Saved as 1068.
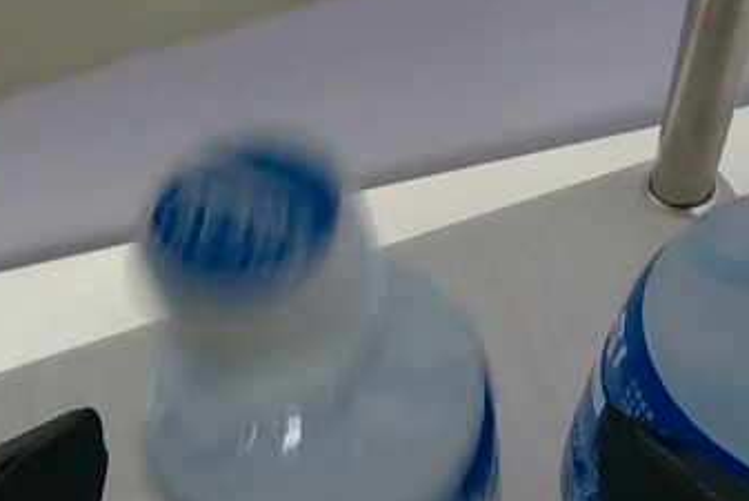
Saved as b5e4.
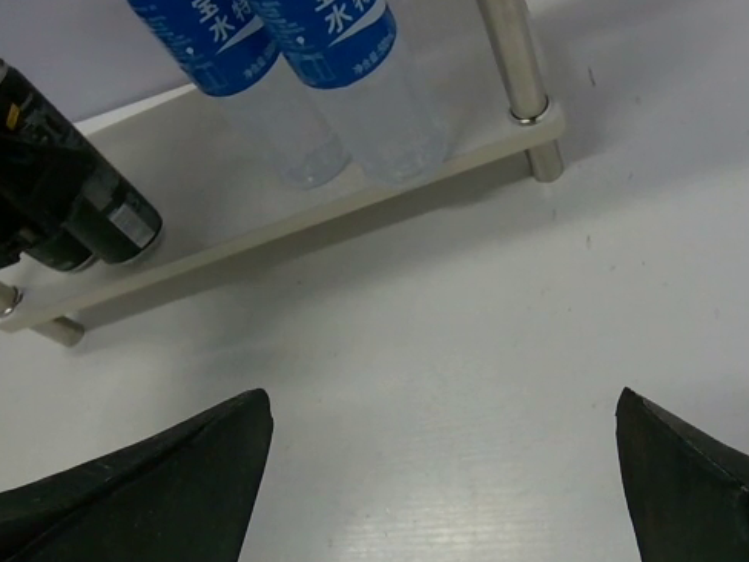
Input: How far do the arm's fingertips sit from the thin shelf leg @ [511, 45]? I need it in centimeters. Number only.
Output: 28.6
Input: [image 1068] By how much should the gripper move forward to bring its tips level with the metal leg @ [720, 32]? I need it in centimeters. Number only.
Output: 17.4
